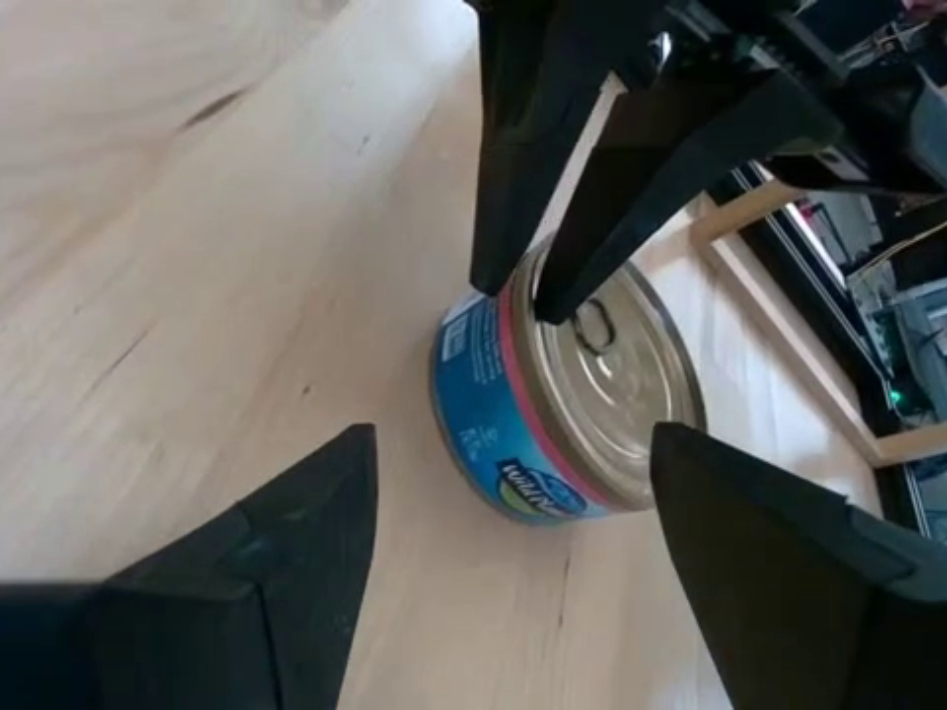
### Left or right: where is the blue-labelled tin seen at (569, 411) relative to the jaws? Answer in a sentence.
Relative to the gripper, the blue-labelled tin seen at (569, 411) is on the right.

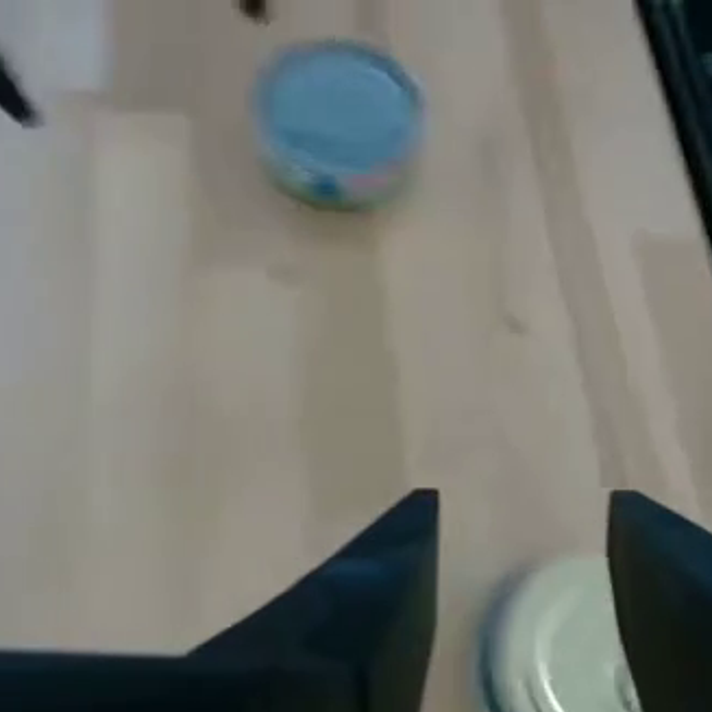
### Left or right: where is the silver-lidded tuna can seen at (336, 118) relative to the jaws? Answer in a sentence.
Relative to the gripper, the silver-lidded tuna can seen at (336, 118) is on the left.

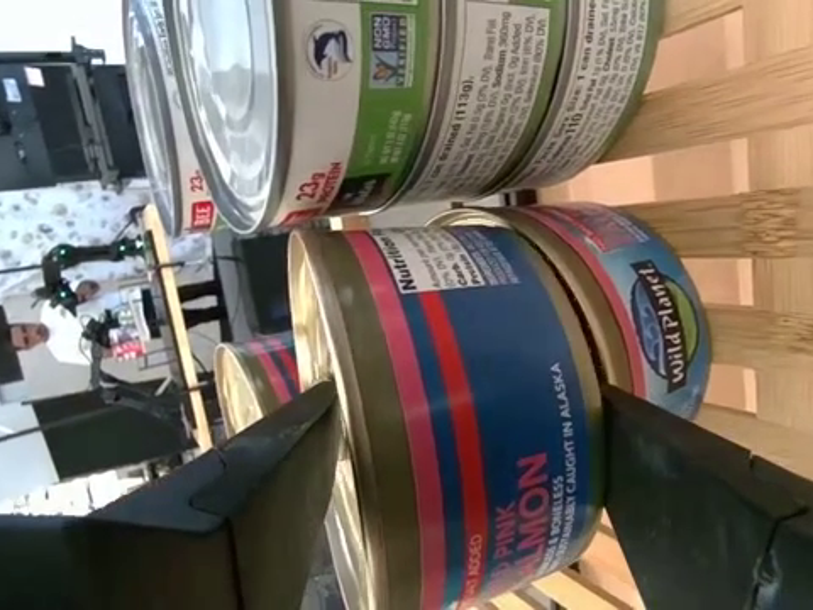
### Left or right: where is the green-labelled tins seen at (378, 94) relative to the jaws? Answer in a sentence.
Relative to the gripper, the green-labelled tins seen at (378, 94) is on the left.

